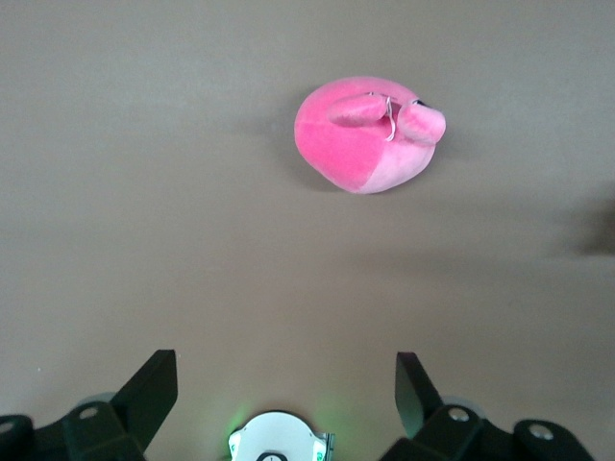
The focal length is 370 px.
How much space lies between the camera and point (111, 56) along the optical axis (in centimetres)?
52.9

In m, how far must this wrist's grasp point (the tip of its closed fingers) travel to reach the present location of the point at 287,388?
0.534

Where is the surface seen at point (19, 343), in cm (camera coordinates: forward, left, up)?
(66.1, 52.1, -19.5)

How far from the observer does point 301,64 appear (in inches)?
20.40

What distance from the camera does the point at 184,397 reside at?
0.671 meters

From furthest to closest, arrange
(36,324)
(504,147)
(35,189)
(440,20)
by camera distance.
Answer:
1. (36,324)
2. (35,189)
3. (504,147)
4. (440,20)

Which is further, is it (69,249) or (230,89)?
(69,249)

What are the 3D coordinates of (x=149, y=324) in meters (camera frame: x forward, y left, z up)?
(0.636, 0.277, -0.154)

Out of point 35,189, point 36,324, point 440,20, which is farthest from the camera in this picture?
point 36,324

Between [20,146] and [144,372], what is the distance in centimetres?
61.4

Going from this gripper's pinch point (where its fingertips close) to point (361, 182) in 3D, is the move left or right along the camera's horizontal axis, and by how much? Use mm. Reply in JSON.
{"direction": "right", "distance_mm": 74}

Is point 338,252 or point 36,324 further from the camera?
point 36,324

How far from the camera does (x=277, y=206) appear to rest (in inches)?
22.52

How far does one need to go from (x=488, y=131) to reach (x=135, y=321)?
639mm

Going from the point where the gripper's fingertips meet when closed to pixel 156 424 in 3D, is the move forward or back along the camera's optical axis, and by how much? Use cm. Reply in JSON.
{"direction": "back", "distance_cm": 3.0}

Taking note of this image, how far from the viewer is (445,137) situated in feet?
1.746

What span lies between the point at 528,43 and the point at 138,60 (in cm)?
53.9

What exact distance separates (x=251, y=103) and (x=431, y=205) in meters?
0.305

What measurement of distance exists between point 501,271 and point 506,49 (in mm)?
320

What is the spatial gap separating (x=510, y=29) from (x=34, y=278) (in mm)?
825

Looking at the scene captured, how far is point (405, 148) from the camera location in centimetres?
42.8

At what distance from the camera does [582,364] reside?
0.611 metres

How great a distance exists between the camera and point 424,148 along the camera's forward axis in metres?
0.444

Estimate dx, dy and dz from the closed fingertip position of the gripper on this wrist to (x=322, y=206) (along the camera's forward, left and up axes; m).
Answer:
(0.404, -0.028, 0.104)

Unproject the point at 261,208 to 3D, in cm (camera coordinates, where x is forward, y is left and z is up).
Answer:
(57.4, 7.5, 4.0)

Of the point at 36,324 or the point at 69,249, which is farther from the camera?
the point at 36,324

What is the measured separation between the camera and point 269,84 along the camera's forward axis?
20.75 inches
